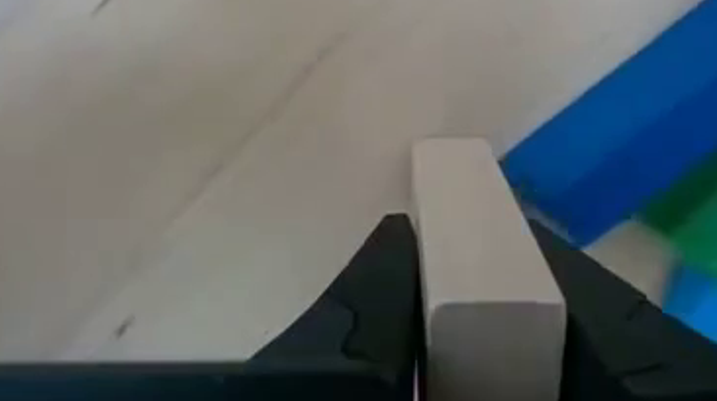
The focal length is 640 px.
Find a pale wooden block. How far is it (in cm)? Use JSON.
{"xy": [482, 261], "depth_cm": 7.7}
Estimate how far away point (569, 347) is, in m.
0.07
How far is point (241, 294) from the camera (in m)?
0.14
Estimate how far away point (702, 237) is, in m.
0.13
